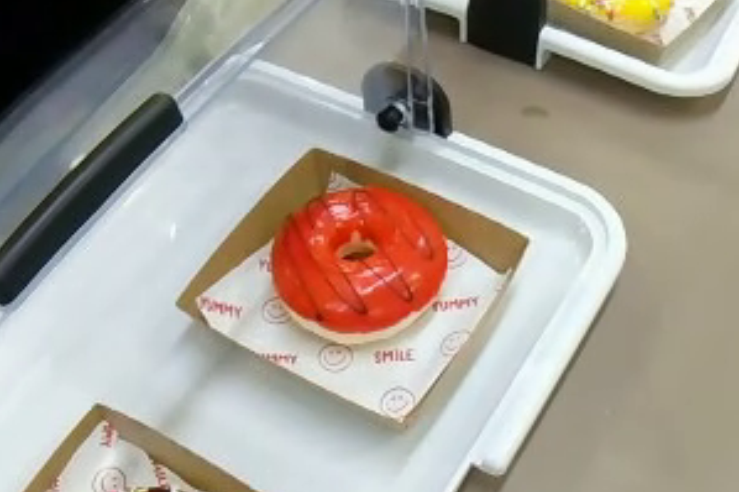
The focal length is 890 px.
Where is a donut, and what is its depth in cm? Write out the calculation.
Position in the image: (362, 255)
Edges: (273, 265), (446, 265)
Apparent size = 446 - 273 = 173 px
True size: about 9.0 cm
Depth = focal length * true size / apparent size = 890 * 9.0 / 173 = 46.3 cm
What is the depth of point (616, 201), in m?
0.532
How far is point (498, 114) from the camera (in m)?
0.569
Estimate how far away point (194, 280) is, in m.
0.455
